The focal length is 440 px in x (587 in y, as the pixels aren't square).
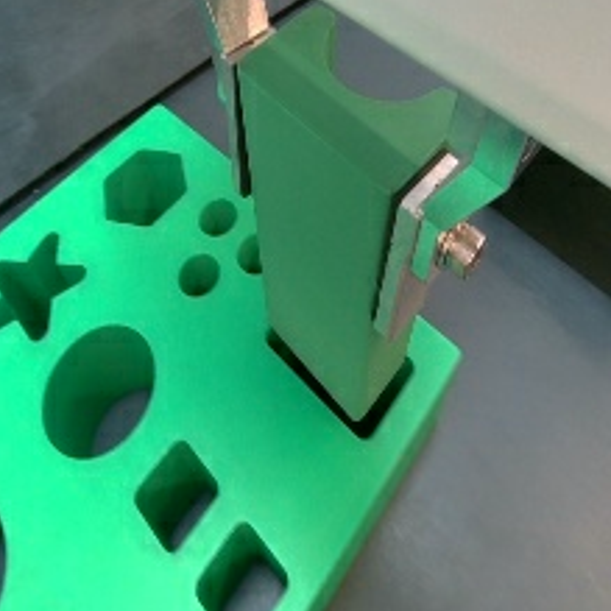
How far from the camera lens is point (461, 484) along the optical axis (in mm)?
222

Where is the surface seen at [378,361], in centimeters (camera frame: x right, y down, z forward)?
(2.6, 1.5, 16.0)

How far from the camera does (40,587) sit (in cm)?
15.9

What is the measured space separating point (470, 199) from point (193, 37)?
0.361 metres

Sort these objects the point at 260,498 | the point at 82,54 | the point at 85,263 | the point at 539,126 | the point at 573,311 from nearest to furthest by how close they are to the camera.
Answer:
the point at 539,126 < the point at 260,498 < the point at 85,263 < the point at 573,311 < the point at 82,54

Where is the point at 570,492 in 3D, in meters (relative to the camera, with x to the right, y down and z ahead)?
(0.132, 0.070, 0.218)

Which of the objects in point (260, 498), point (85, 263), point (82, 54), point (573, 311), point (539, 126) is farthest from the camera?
point (82, 54)

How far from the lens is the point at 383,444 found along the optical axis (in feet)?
0.595

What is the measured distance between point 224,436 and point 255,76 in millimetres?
111

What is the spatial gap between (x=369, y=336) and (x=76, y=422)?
0.166 meters

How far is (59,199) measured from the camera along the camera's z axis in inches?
10.09

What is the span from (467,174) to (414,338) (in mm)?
112

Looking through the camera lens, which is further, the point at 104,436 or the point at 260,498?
the point at 104,436

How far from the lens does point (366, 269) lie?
0.412 ft

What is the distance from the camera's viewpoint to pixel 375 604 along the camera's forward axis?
198 mm

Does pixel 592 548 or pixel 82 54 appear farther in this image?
pixel 82 54

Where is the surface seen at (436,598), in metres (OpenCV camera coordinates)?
(0.060, 0.101, 0.198)

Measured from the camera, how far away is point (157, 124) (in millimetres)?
285

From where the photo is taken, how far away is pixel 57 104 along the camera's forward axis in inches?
13.39

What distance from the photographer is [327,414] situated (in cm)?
18.9

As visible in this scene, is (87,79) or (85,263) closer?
(85,263)

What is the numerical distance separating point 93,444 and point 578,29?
24.8 centimetres
